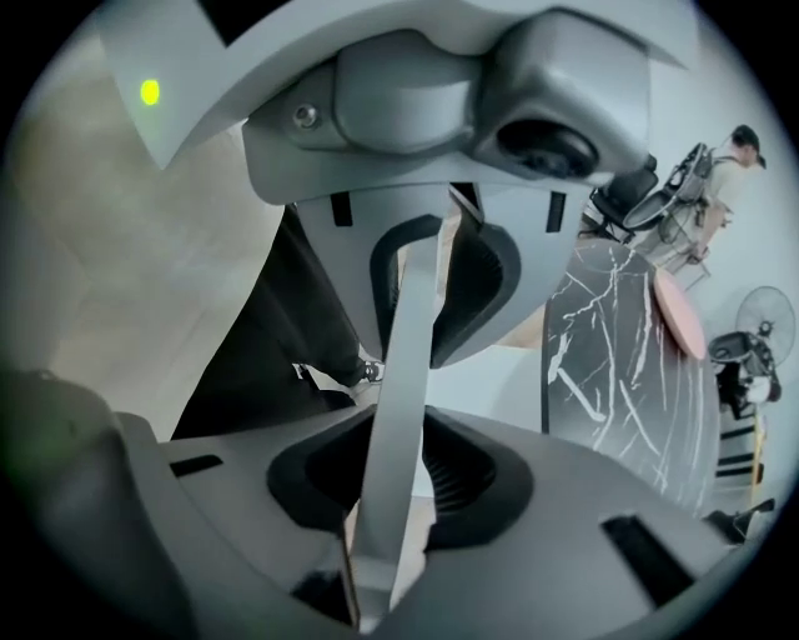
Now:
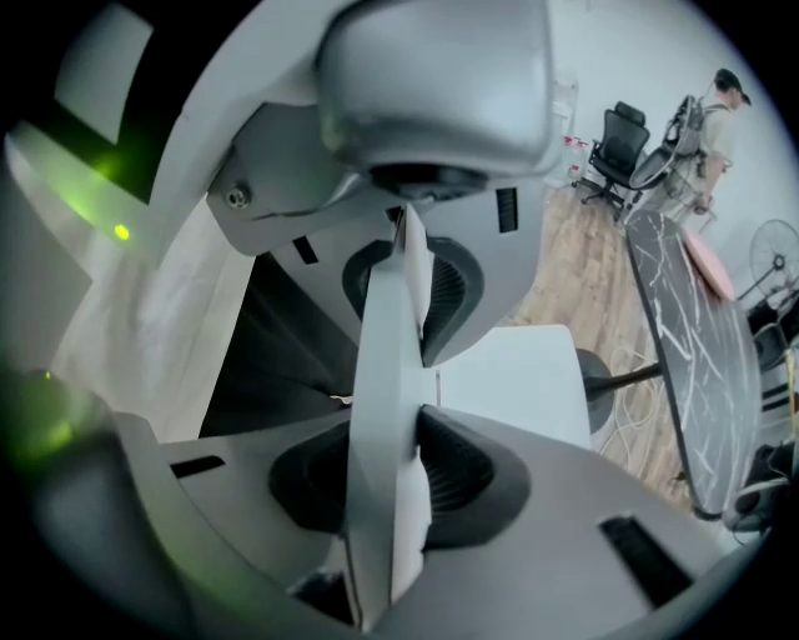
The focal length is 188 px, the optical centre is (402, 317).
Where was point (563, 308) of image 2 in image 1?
[521, 335]
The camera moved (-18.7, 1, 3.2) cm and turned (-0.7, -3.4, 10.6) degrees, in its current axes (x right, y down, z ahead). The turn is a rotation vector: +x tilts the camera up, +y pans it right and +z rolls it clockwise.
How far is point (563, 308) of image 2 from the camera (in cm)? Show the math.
In image 1: (521, 335)
Lens distortion: too large to triangulate
Depth by eye: about 88.4 cm
